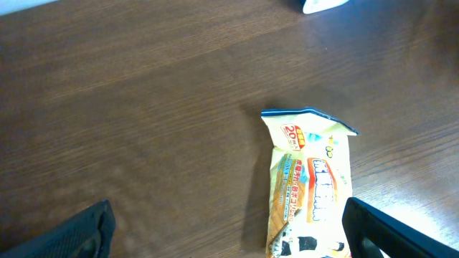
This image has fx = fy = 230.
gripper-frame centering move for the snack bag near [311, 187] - Right by 10.3 centimeters, down by 12.3 centimeters.
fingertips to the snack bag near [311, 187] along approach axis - 16.1 centimeters.
